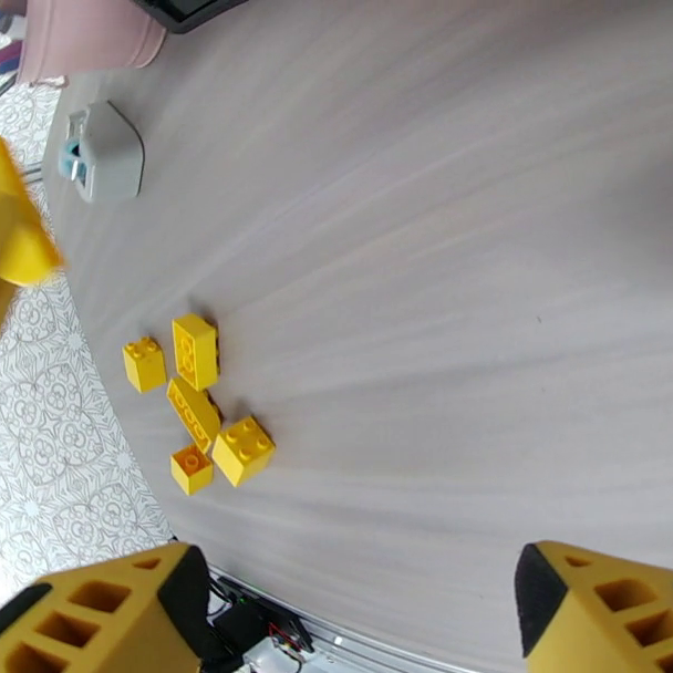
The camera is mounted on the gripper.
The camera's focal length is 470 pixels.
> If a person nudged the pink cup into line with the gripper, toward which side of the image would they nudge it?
Right
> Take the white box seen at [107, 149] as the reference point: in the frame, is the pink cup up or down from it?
Up
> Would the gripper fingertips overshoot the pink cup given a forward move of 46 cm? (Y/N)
Y
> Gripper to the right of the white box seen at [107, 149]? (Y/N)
Y
